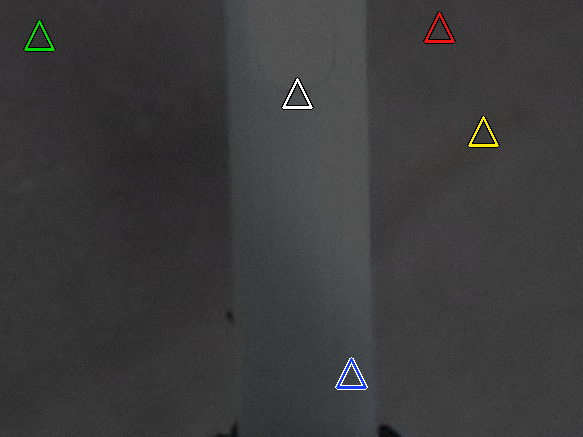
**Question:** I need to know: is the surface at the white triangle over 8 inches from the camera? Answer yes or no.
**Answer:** No

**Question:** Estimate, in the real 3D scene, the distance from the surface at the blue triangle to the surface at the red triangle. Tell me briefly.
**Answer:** ~11.0 inches

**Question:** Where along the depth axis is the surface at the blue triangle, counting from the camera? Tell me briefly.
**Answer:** Looks like 4.4 inches.

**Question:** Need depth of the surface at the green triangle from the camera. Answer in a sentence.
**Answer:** The camera is 14.9 inches from the surface at the green triangle.

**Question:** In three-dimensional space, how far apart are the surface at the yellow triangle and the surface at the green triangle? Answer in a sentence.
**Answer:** My estimate is 7.2 inches.

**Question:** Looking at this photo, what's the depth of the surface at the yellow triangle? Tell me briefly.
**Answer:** About 14.1 inches from the camera.

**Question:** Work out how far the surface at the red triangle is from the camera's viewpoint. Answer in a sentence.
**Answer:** Its depth is about 14.6 inches.

